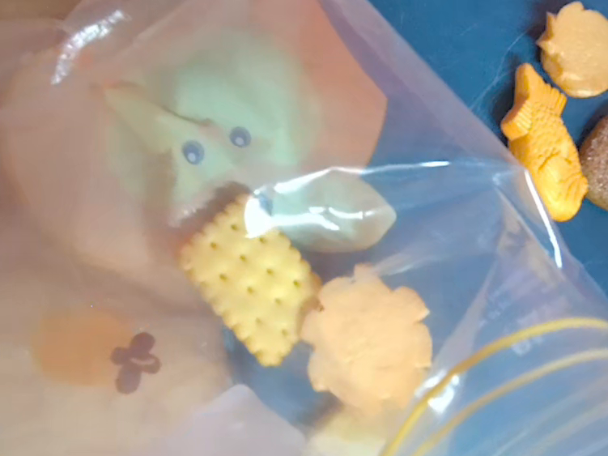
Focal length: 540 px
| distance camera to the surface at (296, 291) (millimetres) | 189 |
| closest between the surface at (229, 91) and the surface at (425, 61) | surface at (229, 91) |
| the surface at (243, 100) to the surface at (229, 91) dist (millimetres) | 5 |
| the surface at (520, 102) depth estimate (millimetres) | 225 |
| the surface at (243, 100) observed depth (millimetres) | 192 |
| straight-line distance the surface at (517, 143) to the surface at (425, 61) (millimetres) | 51 |
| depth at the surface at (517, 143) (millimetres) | 225 |
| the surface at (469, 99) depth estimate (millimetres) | 231 |
